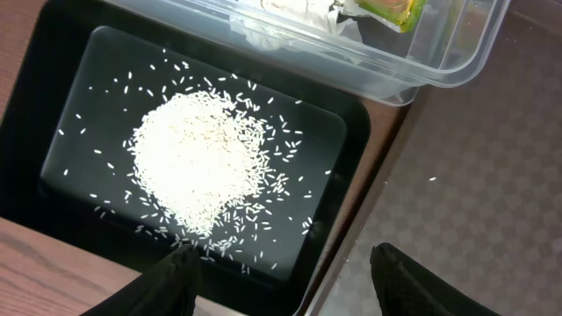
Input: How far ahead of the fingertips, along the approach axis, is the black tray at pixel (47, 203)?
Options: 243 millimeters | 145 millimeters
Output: 145 millimeters
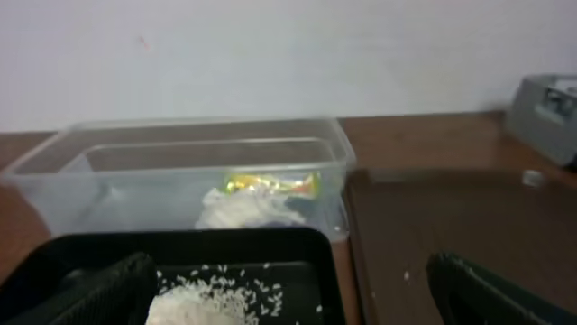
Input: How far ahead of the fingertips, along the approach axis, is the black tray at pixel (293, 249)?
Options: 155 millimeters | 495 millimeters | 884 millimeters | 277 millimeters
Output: 155 millimeters
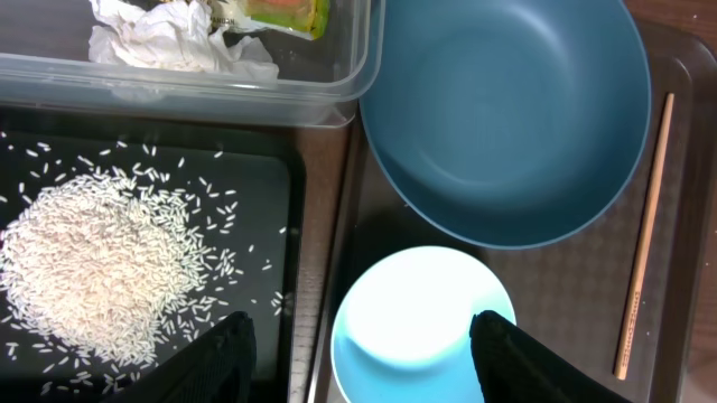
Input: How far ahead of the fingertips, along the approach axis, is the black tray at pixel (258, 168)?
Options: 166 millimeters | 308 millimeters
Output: 166 millimeters
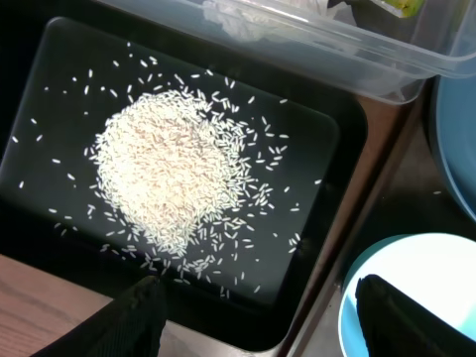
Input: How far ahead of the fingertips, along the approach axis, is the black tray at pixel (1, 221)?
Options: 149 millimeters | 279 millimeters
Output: 149 millimeters
